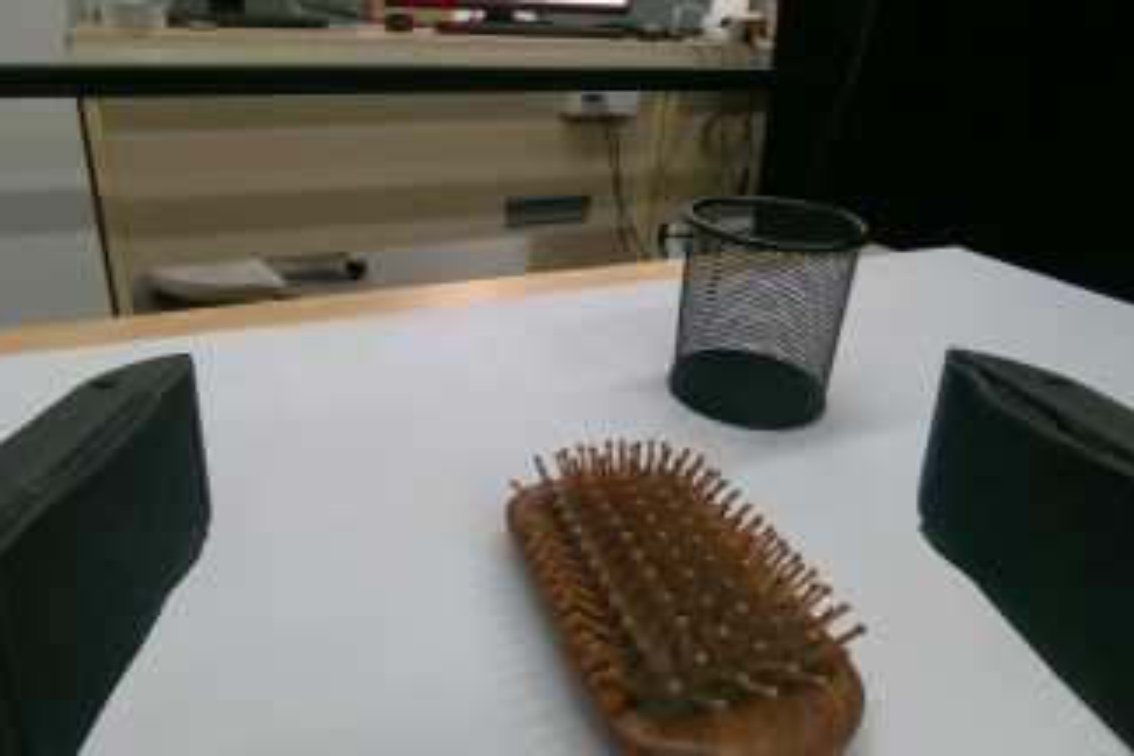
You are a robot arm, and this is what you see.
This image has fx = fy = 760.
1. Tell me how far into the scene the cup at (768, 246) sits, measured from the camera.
Depth: 13.5 inches.
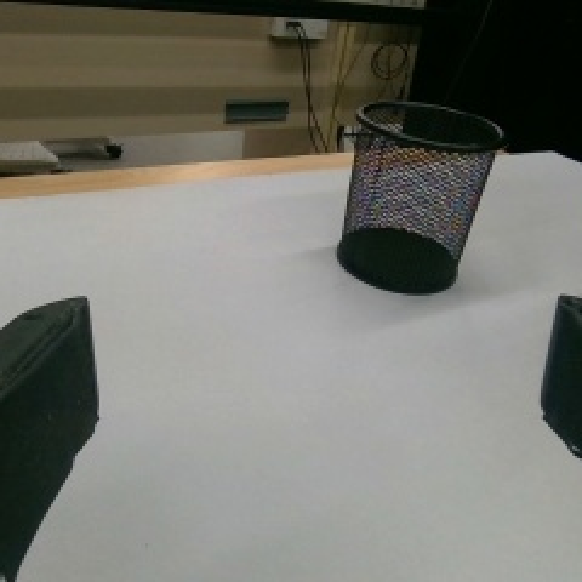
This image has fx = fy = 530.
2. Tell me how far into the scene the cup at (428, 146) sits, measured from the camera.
Depth: 11.1 inches.
